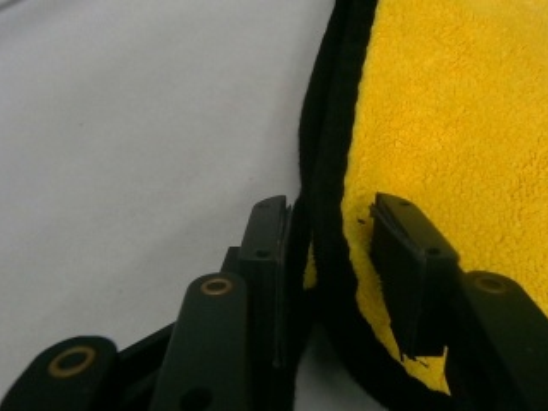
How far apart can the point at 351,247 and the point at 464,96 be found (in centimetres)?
8.3

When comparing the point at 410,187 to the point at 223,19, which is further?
the point at 223,19

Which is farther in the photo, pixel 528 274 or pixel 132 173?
pixel 132 173

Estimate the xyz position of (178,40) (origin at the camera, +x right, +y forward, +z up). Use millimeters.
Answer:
(-38, 149, 66)

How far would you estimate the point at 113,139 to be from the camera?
0.129 metres

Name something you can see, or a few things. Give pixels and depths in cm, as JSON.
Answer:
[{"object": "black edging", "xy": [326, 172], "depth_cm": 10.6}]

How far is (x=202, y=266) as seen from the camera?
4.51 inches

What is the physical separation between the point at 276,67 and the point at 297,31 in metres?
0.023

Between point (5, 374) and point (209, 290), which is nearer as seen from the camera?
point (209, 290)

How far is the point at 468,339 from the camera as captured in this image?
6.1cm

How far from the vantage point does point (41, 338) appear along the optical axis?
4.04 inches

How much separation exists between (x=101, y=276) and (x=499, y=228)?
0.118 m

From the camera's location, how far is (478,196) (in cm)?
11.3

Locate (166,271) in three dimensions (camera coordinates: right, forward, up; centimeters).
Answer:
(-3.2, 11.3, -2.0)

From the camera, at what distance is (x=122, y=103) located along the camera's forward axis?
0.134m

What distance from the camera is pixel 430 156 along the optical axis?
0.118 metres

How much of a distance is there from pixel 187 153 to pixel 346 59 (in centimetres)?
6.5

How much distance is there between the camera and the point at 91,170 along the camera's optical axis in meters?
0.123
